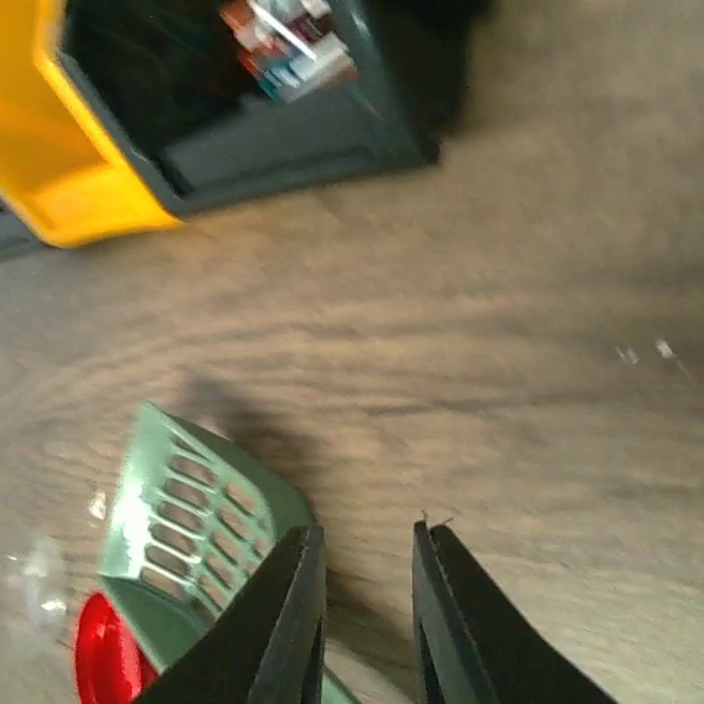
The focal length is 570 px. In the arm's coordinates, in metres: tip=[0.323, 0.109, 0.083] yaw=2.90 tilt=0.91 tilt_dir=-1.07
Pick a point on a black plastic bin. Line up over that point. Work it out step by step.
Black plastic bin: pixel (153, 65)
Spot straight below the gripper: (541, 524)
Gap right in the picture ≈ -0.110 m
Gap up in the picture ≈ 0.154 m
Picture right, in the arm's axes = (cos(yaw), sin(yaw)) = (cos(2.90), sin(2.90)) = (-0.971, 0.239)
Picture up, in the arm's axes = (-sin(yaw), cos(yaw)) = (-0.239, -0.971)
Move = gap right * picture right + gap up * picture up = -0.110 * (-0.971, 0.239) + 0.154 * (-0.239, -0.971) = (0.070, -0.176) m
Goal = tip + move = (0.323, 0.109) + (0.070, -0.176) = (0.393, -0.067) m
Length of the move = sqrt(0.070^2 + (-0.176)^2) = 0.189 m
Already lined up (within 0.02 m)? 0.189 >= 0.02, so no
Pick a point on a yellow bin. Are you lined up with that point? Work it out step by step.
Yellow bin: pixel (16, 121)
Spot straight below the gripper: (541, 524)
Gap right in the picture ≈ -0.227 m
Gap up in the picture ≈ 0.178 m
Picture right, in the arm's axes = (cos(yaw), sin(yaw)) = (cos(2.90), sin(2.90)) = (-0.971, 0.239)
Picture up, in the arm's axes = (-sin(yaw), cos(yaw)) = (-0.239, -0.971)
Move = gap right * picture right + gap up * picture up = -0.227 * (-0.971, 0.239) + 0.178 * (-0.239, -0.971) = (0.178, -0.227) m
Goal = tip + move = (0.323, 0.109) + (0.178, -0.227) = (0.501, -0.118) m
Length of the move = sqrt(0.178^2 + (-0.227)^2) = 0.288 m
Lined up (within 0.02 m)? 0.288 >= 0.02, so no
